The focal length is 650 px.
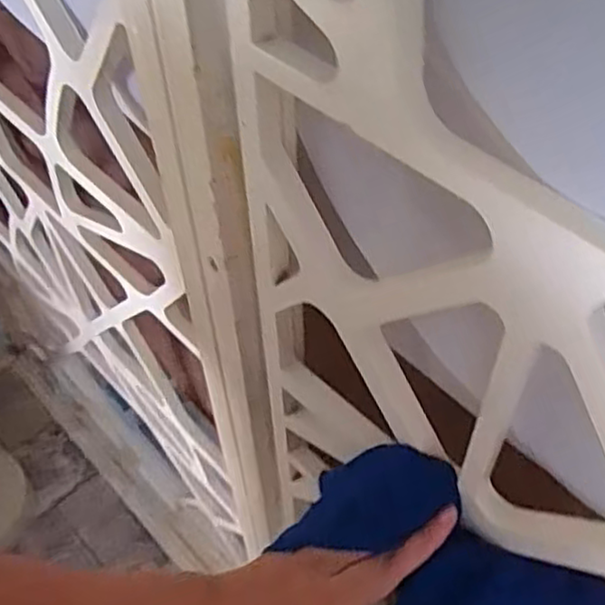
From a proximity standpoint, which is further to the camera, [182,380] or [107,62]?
[182,380]

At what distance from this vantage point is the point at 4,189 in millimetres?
875

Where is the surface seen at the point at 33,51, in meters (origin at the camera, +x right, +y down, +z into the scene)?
(-0.249, -0.246, 0.654)

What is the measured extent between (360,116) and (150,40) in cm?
25.7

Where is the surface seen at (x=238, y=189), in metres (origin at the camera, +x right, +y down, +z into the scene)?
(-0.035, -0.071, 0.399)

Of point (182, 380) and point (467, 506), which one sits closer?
point (467, 506)

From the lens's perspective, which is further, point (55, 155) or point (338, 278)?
point (55, 155)

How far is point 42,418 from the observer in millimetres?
1454

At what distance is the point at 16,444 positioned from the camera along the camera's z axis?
1432 mm

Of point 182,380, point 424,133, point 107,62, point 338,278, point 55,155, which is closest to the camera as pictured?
point 424,133

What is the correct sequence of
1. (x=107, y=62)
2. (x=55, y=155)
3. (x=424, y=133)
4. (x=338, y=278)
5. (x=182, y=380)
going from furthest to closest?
(x=182, y=380) → (x=55, y=155) → (x=107, y=62) → (x=338, y=278) → (x=424, y=133)

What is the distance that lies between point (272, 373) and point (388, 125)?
284mm

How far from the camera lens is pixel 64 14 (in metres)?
0.481

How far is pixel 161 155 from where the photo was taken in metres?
0.566

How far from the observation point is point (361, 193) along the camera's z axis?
33.4 centimetres

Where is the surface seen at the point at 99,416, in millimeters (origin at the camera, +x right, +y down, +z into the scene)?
(-370, 201, 1441)

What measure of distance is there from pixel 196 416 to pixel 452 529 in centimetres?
59.8

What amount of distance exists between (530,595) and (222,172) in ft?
1.020

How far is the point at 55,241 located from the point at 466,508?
2.081ft

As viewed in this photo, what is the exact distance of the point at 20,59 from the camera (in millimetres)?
682

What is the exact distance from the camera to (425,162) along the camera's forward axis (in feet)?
0.829

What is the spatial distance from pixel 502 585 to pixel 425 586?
0.046 metres

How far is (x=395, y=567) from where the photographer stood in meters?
0.410
